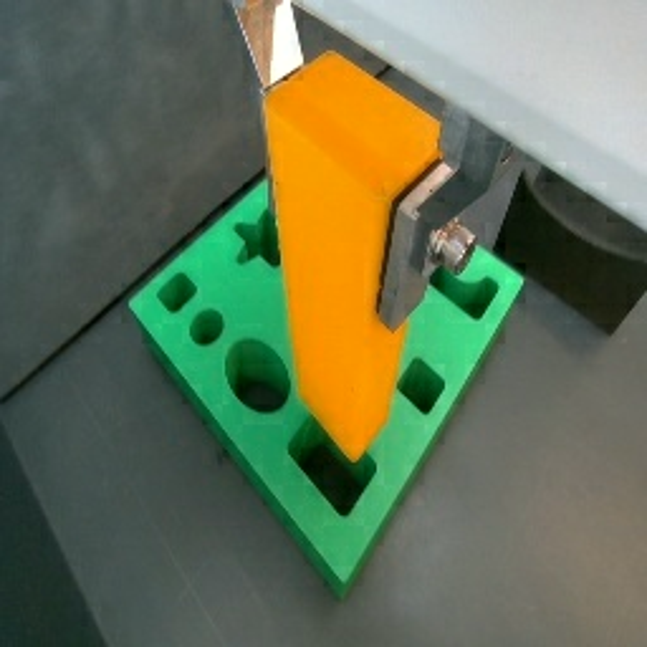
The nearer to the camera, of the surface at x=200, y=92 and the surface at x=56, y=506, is the surface at x=56, y=506.
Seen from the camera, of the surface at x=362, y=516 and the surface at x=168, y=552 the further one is the surface at x=168, y=552.
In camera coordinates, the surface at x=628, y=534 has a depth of 27.8 cm.
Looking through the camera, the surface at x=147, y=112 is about 38.7 cm away.
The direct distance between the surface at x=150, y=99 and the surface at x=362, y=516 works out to 35.2 cm.
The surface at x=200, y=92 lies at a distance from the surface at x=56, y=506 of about 31.9 cm.
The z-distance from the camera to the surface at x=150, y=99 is 38.8 cm.
